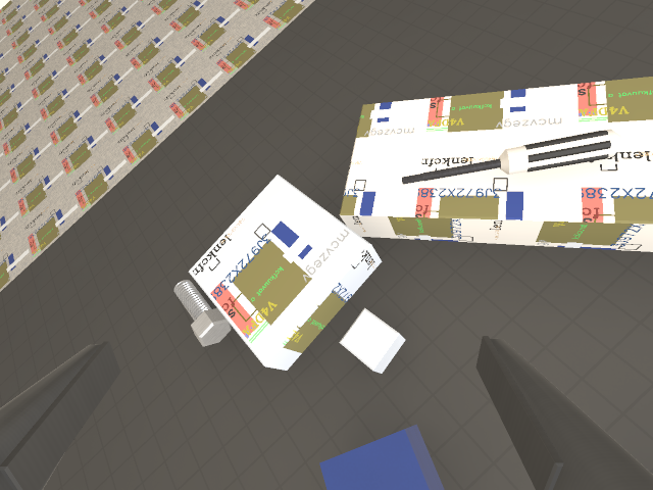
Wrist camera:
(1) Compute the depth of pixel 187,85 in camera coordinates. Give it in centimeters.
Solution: Around 168.3 cm
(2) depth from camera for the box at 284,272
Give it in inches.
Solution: Around 7.3 in
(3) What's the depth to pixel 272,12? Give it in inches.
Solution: Around 65.7 in
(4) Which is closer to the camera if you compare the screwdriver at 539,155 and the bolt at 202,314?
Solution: The screwdriver
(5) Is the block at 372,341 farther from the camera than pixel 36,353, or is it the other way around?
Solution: Pixel 36,353
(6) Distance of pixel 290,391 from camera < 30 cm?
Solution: Yes
